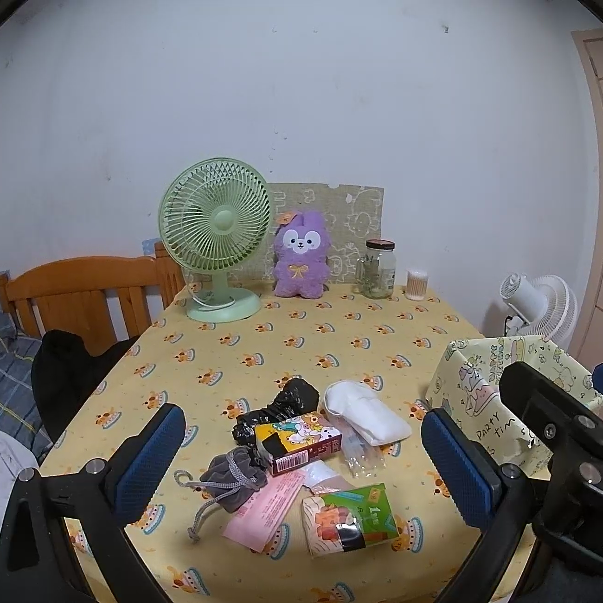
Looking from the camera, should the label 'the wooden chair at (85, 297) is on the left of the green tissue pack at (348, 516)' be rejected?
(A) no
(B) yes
(A)
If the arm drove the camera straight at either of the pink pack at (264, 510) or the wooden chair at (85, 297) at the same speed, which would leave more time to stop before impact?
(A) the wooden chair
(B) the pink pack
(A)
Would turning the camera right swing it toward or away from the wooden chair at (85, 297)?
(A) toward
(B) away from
(B)
